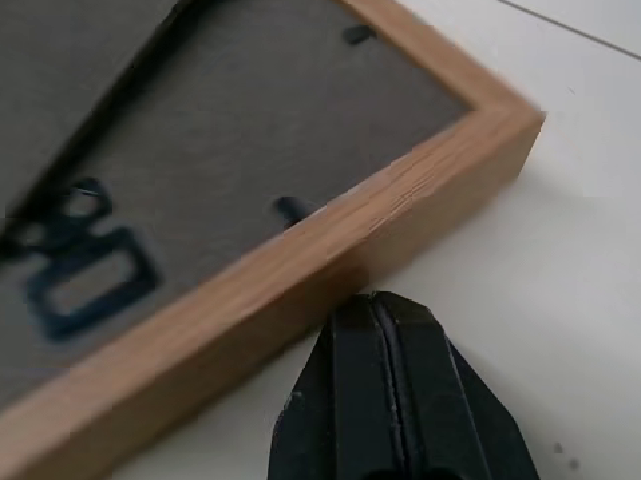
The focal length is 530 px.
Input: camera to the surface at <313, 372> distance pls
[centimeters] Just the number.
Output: 7.5
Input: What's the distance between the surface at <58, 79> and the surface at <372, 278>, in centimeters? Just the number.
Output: 8.1
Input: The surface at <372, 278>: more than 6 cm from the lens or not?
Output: yes
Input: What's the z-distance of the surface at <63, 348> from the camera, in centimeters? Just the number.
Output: 8.5
